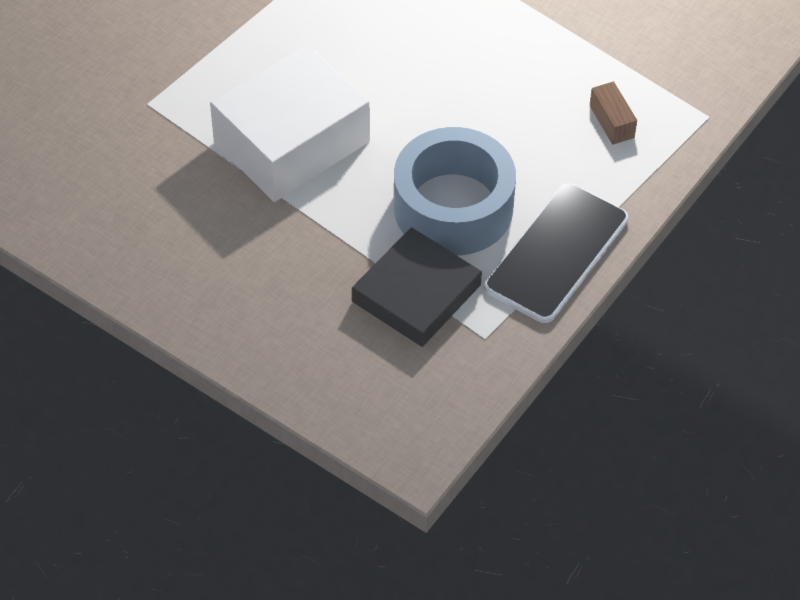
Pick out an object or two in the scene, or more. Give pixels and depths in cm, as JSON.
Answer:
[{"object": "box", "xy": [416, 286], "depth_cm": 183.9}]

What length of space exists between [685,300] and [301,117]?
118.3 centimetres

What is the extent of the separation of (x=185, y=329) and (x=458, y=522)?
99.3 centimetres

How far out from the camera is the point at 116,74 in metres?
2.007

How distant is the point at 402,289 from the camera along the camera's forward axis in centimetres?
183.7

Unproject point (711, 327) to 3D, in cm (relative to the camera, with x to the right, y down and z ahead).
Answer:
(42.7, 3.8, 294.3)

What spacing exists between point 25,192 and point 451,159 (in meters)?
0.383

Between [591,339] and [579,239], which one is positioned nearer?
[579,239]

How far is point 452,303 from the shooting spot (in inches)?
72.13

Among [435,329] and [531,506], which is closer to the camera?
[435,329]

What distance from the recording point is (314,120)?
1900 millimetres

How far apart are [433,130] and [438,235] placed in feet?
0.338

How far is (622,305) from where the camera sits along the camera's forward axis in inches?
116.67

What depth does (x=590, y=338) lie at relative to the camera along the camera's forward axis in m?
2.931

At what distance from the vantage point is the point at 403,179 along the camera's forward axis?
1874 mm

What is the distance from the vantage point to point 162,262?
1880mm

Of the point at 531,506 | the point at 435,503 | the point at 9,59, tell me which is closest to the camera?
the point at 435,503

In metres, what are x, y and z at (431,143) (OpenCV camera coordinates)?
(0.028, -0.138, 1.898)
